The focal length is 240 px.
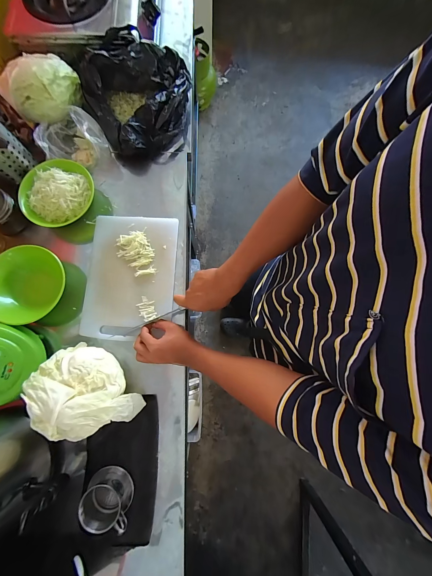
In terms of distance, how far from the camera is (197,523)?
1131 millimetres

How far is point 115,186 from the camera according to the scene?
627mm

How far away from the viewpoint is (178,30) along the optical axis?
71.3cm

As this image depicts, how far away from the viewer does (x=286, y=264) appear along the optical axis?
1.322 ft

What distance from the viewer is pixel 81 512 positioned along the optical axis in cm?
42.0

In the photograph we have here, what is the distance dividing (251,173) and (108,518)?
162.1 cm

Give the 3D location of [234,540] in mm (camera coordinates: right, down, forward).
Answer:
(87, 1187, 1114)

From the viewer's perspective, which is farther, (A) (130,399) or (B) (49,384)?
(A) (130,399)

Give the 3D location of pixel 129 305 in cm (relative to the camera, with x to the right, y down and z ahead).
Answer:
(-20.3, 4.2, 55.7)

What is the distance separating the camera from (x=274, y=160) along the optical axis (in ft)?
4.932

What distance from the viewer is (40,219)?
55.9 centimetres

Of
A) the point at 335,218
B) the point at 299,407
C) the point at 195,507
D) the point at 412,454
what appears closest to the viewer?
the point at 412,454

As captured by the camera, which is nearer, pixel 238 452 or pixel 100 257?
pixel 100 257

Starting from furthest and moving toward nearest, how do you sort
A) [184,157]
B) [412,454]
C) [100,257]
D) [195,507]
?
[195,507] > [184,157] > [100,257] > [412,454]

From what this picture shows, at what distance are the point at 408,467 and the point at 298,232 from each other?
30.5cm

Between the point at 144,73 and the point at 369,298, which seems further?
the point at 144,73

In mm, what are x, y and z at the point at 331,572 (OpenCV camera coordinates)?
(531, 1306, 1087)

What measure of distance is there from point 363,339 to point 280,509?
1401mm

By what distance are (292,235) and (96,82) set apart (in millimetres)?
616

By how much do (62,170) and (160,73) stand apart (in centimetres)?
35.6

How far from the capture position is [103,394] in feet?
1.474

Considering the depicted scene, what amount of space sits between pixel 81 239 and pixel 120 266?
17.2cm

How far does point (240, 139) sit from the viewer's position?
1516mm
